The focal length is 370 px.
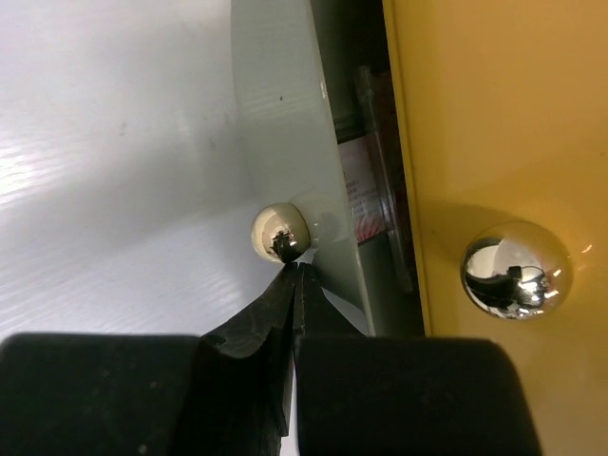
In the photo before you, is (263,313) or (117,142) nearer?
(263,313)

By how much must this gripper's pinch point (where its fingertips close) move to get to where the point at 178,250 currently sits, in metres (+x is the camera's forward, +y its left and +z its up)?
(0.035, 0.061, 0.007)

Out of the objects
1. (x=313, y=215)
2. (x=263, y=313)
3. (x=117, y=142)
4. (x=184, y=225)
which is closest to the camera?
(x=263, y=313)

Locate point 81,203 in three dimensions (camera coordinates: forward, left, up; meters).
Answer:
(0.160, 0.100, 0.009)

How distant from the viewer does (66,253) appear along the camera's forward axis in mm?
160

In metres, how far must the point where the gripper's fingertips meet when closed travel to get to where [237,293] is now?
0.069

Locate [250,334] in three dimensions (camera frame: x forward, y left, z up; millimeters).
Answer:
(78, 13, -23)

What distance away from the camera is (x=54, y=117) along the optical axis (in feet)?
0.489

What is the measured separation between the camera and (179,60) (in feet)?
0.552

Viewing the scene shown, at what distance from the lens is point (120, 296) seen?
17.5cm

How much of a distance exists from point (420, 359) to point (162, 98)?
17.0 centimetres

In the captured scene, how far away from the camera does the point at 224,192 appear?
0.626ft

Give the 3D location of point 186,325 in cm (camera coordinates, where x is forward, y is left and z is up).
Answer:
(19.4, 6.6, -5.2)

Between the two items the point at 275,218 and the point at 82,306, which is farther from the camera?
the point at 82,306

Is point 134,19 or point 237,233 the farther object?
point 237,233

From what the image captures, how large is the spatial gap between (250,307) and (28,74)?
131 mm

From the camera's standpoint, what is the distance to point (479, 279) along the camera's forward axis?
0.277 ft

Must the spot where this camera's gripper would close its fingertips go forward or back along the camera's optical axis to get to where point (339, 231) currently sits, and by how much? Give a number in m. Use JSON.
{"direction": "back", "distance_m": 0.023}

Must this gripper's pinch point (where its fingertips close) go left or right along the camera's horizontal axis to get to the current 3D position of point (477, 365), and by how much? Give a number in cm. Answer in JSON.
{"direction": "right", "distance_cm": 2.0}

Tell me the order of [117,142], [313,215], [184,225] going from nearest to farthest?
[313,215] → [117,142] → [184,225]

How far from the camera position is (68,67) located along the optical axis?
0.148 m

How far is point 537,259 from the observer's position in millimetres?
78

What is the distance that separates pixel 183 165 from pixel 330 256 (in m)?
0.090

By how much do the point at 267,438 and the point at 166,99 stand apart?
149mm

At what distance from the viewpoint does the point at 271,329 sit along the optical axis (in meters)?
0.082

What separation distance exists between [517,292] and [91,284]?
16.9cm
